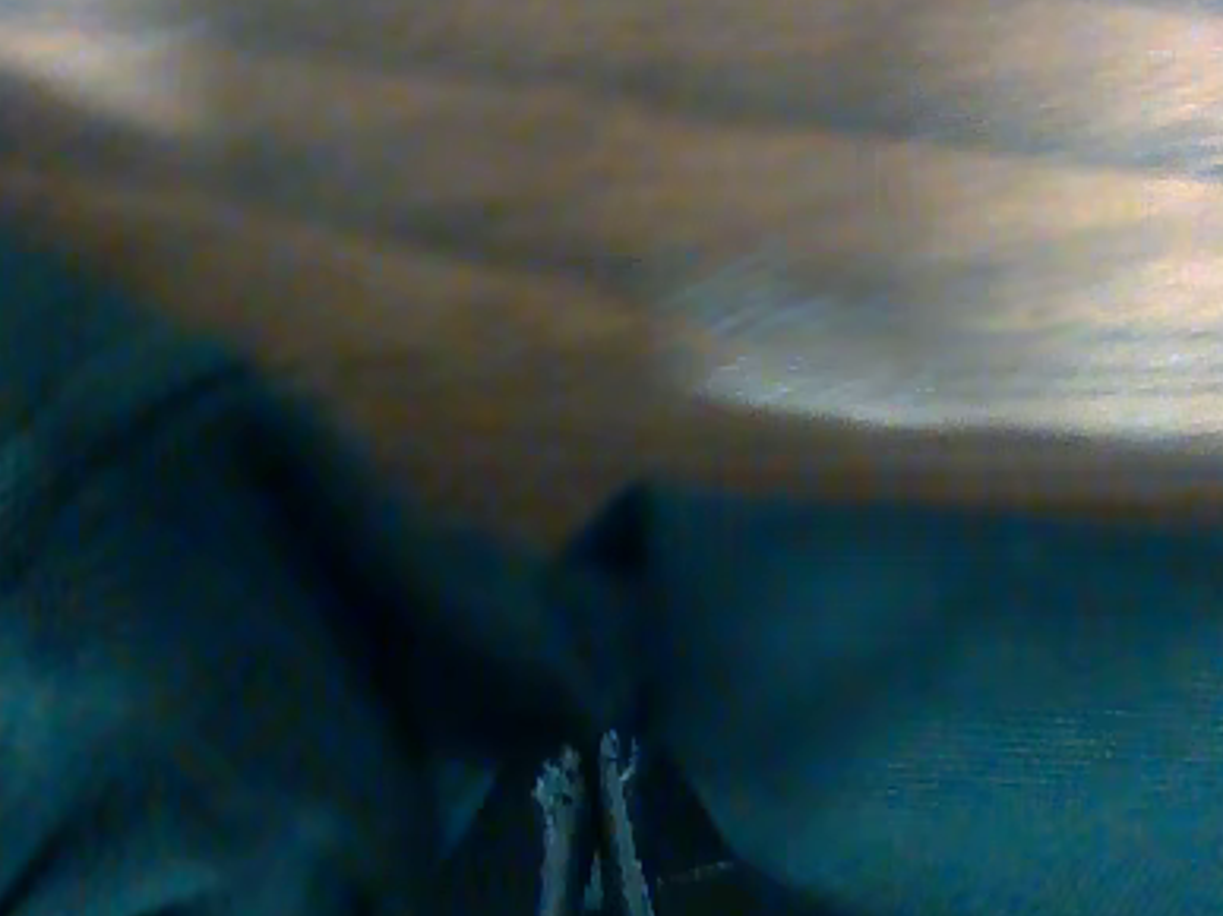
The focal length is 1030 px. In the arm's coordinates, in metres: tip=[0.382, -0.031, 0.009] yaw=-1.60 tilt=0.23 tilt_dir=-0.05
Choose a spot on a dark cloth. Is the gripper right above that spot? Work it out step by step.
Dark cloth: pixel (55, 674)
Spot straight below the gripper: (583, 717)
Gap right in the image ≈ -0.053 m
Gap up in the image ≈ 0.005 m
Image right, in the arm's axes = (cos(yaw), sin(yaw)) = (cos(-1.60), sin(-1.60)) = (-0.029, -1.000)
Image up, in the arm's axes = (-sin(yaw), cos(yaw)) = (1.000, -0.029)
Move = gap right × image right + gap up × image up = -0.053 × (-0.029, -1.000) + 0.005 × (1.000, -0.029) = (0.007, 0.053) m
Target = tip + move = (0.382, -0.031) + (0.007, 0.053) = (0.389, 0.022) m
Length of the move = √(0.007² + 0.053²) = 0.053 m
Lined up (within 0.02 m)? 0.053 ≥ 0.02, so no
